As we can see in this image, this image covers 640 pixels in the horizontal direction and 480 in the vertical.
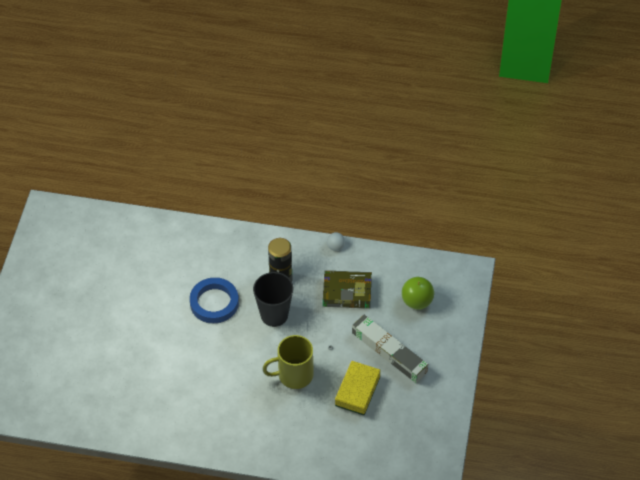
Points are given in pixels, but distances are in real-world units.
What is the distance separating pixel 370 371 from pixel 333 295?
21.7 cm

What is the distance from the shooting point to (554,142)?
16.455ft

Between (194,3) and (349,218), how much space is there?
3.238 ft

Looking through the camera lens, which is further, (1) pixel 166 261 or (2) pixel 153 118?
(2) pixel 153 118

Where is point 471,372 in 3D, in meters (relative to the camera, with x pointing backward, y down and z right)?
(-3.701, 0.293, 0.335)

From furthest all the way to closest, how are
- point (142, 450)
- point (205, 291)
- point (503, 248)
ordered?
point (503, 248) → point (205, 291) → point (142, 450)

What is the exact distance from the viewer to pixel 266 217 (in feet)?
15.927

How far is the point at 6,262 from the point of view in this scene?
12.725 ft

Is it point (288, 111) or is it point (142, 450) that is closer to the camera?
point (142, 450)

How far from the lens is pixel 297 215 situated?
485.9 centimetres

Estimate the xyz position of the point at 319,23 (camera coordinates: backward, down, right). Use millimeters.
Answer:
(-5303, -687, -2)

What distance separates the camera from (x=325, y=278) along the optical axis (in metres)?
3.812

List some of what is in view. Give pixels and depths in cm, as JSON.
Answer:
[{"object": "box", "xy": [347, 289], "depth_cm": 379.4}, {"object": "ball", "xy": [335, 241], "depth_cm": 386.2}]

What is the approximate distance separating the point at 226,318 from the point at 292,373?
242 millimetres

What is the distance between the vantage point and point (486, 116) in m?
5.076

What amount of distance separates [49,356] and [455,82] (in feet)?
6.256

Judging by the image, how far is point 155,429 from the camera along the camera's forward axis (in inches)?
142.47

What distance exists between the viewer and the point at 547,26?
494.9cm
